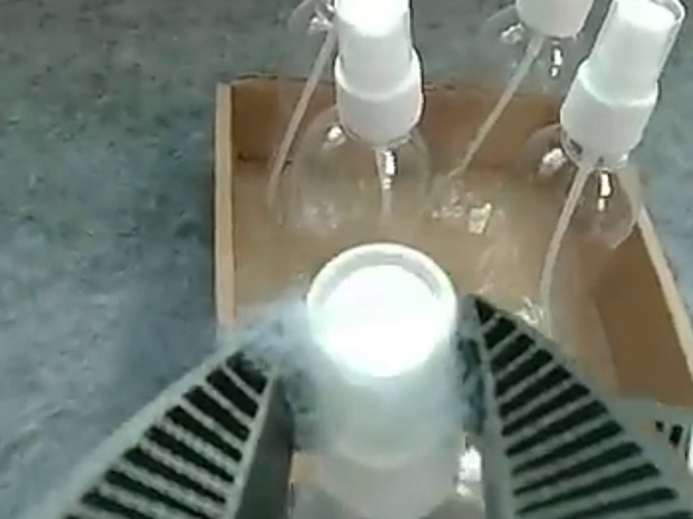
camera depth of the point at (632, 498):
8.6 cm
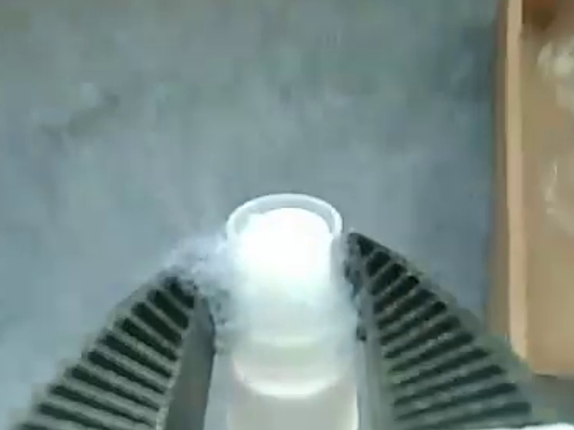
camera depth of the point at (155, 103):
31.2 cm
